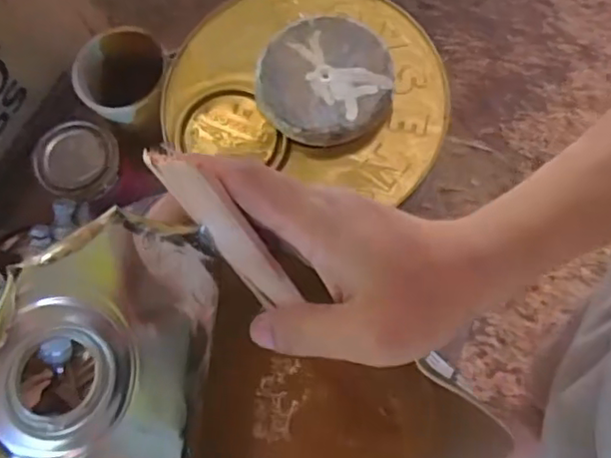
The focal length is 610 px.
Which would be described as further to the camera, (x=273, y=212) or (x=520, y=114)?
(x=520, y=114)

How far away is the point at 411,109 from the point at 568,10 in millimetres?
1360

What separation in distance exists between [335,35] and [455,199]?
23.7 centimetres

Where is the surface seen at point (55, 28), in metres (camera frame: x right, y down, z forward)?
(-0.204, -0.164, 0.498)

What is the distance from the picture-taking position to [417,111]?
0.360m

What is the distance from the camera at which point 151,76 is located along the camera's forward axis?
0.544 metres

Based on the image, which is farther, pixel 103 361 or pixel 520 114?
pixel 520 114

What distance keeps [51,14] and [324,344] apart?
1.249 ft

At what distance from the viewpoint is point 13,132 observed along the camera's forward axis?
501 mm

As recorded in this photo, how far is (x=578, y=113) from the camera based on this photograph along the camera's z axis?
1.401 meters

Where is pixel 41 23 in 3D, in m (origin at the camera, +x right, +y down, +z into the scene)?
(-0.209, -0.163, 0.481)

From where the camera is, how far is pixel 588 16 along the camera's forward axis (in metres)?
1.503

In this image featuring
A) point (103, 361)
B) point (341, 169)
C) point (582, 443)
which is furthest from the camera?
point (582, 443)

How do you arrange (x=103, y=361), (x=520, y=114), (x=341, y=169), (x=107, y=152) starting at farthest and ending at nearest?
(x=520, y=114)
(x=107, y=152)
(x=341, y=169)
(x=103, y=361)

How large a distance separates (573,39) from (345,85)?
1.340m

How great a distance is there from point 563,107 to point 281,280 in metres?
1.282

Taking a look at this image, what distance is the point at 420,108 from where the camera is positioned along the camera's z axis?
36.0 cm

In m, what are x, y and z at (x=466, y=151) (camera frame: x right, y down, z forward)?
(0.146, -0.071, 0.566)

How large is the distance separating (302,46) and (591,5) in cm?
141.2

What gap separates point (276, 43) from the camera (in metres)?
0.358

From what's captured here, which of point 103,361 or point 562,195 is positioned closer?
point 103,361

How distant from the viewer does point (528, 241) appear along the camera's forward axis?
283 millimetres

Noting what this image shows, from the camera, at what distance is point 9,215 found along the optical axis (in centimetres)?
55.0
